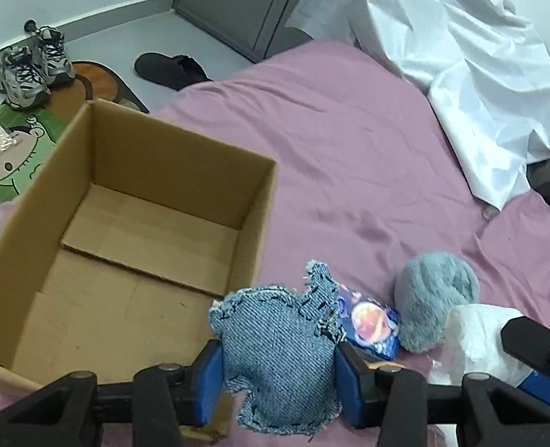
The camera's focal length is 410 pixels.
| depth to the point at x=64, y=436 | 6.1cm |
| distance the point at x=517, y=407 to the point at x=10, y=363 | 27.9cm |
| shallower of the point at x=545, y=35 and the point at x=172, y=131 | the point at x=172, y=131 |
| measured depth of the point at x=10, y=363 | 21.6cm |
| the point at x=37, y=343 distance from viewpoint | 23.4cm |
